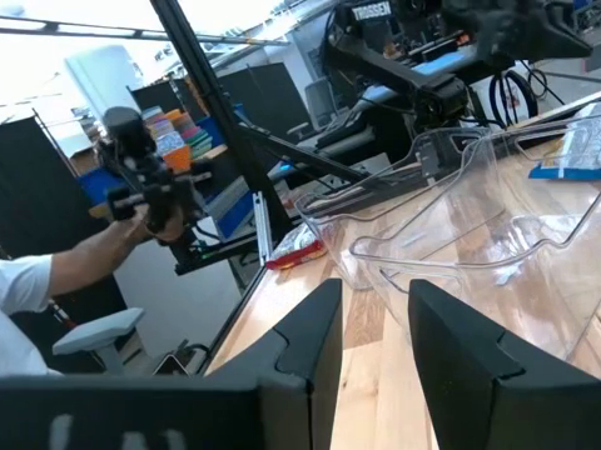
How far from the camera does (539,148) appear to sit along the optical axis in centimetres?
64.6

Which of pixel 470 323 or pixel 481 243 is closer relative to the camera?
pixel 470 323

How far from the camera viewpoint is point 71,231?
8.138 feet

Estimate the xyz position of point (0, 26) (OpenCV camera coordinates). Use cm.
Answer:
(-277.7, -184.7, 395.5)

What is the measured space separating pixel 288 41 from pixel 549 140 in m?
4.518

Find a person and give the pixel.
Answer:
[8, 326]

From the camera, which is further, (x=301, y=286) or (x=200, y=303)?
(x=200, y=303)

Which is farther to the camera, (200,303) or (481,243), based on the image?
(200,303)

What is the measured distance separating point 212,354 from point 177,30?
51.8 centimetres

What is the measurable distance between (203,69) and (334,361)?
700 millimetres

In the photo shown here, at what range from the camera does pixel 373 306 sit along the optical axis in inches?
18.00

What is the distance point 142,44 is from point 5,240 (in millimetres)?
3320

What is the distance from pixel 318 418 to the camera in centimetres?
6.9

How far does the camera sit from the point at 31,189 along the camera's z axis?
2.371 m

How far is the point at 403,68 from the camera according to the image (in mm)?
725

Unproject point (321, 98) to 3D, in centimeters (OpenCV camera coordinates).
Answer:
(21.5, -126.9, 402.7)

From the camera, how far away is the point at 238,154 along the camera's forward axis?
2.505 ft

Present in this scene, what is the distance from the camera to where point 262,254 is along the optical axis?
0.752 m
